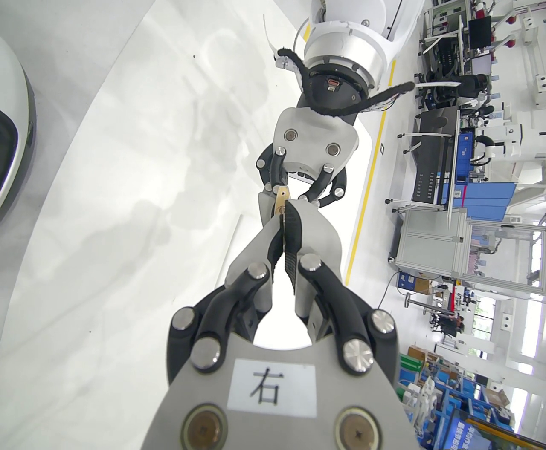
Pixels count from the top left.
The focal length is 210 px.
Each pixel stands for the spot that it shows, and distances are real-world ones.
Report the point-to-point distance between point 480,277 and point 86,354. No need to be exact. 3.4 m
Depth check: is point 480,277 in front of point 86,354 from the camera's point of view? Answer yes or no. no
How far is point 459,327 from point 497,239? No need to be exact. 3.8 m
Tell me the distance from the viewpoint to point 459,327. No need to be exact. 4.7 m
How far is point 273,114 from point 374,228? No need to be exact. 2.5 m
